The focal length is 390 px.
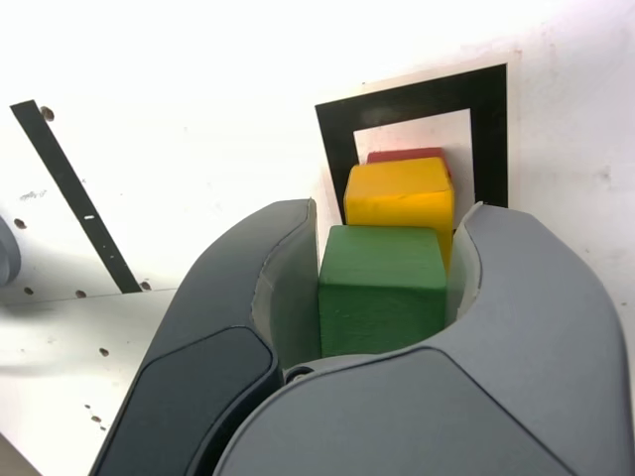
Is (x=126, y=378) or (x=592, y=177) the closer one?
(x=592, y=177)

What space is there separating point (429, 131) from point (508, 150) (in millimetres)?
44

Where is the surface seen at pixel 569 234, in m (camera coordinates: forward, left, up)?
(0.224, -0.148, 0.002)

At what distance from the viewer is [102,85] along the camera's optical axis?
22.6 cm

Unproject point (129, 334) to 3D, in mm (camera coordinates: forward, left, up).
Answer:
(335, 161, -84)

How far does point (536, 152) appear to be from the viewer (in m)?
0.204

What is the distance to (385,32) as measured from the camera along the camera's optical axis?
0.188 metres

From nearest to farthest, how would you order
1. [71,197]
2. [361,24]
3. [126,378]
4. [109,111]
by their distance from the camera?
[361,24], [109,111], [71,197], [126,378]

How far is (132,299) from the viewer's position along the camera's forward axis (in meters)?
0.312

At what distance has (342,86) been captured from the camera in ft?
0.670

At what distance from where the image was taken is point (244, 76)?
210 mm

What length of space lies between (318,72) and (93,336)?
0.989ft

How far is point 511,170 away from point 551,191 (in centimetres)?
2.6

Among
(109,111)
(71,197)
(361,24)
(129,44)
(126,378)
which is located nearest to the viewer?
(361,24)

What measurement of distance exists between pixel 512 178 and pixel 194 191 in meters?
0.191

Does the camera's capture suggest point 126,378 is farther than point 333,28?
Yes

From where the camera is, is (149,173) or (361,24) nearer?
(361,24)

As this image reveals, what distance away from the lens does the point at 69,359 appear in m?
0.368

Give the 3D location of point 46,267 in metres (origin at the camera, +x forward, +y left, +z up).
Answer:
(0.310, 0.217, -0.023)

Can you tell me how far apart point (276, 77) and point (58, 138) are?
0.153 m

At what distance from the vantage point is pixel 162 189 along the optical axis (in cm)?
25.5

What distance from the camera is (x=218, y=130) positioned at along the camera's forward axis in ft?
0.747

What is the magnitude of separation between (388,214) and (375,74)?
0.288 feet
